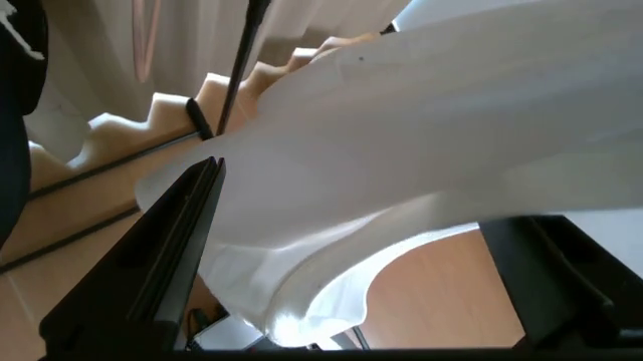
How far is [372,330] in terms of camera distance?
4.259 ft

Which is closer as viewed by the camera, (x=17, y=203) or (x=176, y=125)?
(x=17, y=203)

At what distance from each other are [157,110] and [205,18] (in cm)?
47.2

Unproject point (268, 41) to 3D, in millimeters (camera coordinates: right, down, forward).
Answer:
(-169, -508, 1202)

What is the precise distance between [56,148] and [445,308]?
1566 millimetres

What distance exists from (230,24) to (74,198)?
2.403 ft

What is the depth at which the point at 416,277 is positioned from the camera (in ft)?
4.73

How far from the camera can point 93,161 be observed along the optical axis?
42.63 inches

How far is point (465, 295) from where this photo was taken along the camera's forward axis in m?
1.51

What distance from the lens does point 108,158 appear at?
3.610 feet

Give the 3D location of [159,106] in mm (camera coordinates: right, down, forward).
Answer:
(-571, -272, 1209)

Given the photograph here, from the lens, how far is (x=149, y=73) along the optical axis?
3.381ft

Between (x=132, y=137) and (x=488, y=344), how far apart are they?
1.72 meters

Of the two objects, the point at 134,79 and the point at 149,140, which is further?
the point at 149,140

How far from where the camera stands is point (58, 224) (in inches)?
39.60

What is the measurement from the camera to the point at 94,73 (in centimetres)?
86.7

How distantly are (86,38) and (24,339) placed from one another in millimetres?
827

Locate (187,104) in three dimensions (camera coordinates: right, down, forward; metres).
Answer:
(-0.479, -0.286, 1.239)

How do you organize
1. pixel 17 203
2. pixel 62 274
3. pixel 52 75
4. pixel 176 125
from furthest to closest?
pixel 176 125 → pixel 62 274 → pixel 52 75 → pixel 17 203

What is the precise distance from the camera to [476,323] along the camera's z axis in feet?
4.91

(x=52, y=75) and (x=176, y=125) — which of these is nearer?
(x=52, y=75)

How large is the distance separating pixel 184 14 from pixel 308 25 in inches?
20.67

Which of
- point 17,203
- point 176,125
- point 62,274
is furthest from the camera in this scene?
point 176,125
